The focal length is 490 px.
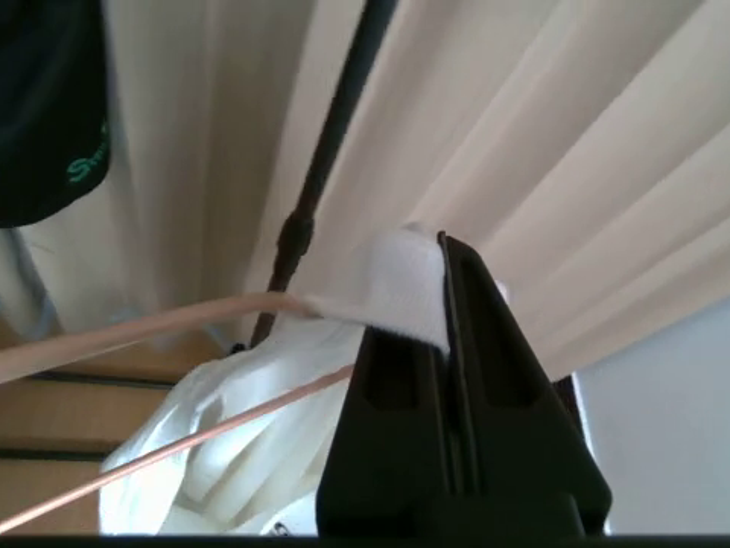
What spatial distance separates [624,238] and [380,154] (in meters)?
0.47

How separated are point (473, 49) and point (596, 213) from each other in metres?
0.39

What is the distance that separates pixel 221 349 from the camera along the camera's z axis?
1299 millimetres

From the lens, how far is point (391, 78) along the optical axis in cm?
65.5

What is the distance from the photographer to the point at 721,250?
90.3 cm

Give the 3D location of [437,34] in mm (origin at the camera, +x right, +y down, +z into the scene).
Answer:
(85, -277, 571)

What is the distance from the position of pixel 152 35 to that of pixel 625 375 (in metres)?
1.29

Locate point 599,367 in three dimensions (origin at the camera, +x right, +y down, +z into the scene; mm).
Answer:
(670, 267, 1370)

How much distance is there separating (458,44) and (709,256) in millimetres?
709

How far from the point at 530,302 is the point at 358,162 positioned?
55.4 centimetres

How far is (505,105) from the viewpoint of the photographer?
0.64 m

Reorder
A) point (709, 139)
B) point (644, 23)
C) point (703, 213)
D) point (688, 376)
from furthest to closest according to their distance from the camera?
point (688, 376), point (703, 213), point (709, 139), point (644, 23)

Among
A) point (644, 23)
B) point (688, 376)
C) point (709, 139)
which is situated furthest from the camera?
point (688, 376)

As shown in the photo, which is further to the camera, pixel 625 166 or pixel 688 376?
pixel 688 376

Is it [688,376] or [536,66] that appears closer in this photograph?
[536,66]

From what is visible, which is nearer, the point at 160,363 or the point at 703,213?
the point at 703,213

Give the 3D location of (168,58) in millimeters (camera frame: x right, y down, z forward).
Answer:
(-234, -257, 608)

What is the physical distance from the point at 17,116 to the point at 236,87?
0.25m

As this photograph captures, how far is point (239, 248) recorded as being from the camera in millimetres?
928

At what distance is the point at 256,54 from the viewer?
1.975ft

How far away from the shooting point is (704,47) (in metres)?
0.54

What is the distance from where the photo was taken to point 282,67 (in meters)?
0.59

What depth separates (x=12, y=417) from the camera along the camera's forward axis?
42.61 inches
